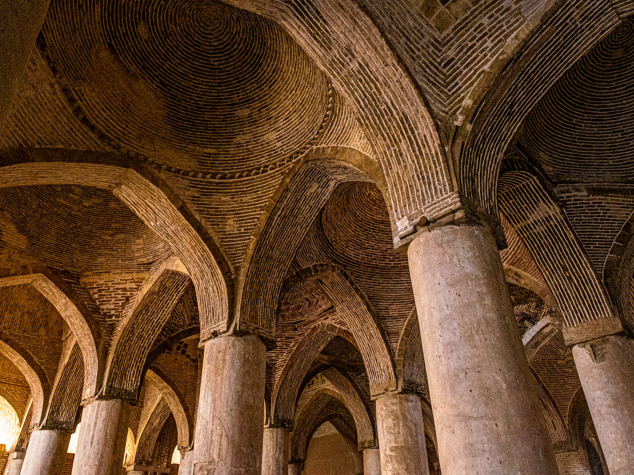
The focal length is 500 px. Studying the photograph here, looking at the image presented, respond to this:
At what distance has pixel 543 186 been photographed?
761 centimetres

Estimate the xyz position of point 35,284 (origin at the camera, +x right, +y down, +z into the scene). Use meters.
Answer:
(-5.44, 0.91, 9.88)

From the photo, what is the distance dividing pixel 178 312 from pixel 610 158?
8.86 meters

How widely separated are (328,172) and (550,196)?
3.42 m

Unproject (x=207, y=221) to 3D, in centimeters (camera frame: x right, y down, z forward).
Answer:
(-171, -24, 790)

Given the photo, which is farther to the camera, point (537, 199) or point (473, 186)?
point (537, 199)

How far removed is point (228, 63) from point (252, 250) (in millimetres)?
2859

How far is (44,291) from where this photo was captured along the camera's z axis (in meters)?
9.95

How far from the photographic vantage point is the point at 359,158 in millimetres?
6617

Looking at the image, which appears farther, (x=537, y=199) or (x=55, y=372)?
(x=55, y=372)

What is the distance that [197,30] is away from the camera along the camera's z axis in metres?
7.40

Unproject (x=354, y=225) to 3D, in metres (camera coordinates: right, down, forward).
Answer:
(0.77, -0.24, 10.26)

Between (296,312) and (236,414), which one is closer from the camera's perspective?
(236,414)

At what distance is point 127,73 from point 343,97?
11.1 ft

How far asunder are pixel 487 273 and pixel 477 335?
0.63 meters

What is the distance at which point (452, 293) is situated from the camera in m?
4.20

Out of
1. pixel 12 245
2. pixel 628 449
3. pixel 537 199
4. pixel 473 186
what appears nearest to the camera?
pixel 473 186

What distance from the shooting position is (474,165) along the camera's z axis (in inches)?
207

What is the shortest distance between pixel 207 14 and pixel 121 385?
6907 mm

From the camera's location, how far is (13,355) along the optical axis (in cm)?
1177

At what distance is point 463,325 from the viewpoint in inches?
158

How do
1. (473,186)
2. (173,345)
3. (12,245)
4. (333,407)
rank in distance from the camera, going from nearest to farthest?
(473,186) < (12,245) < (173,345) < (333,407)

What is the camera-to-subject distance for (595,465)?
1669cm
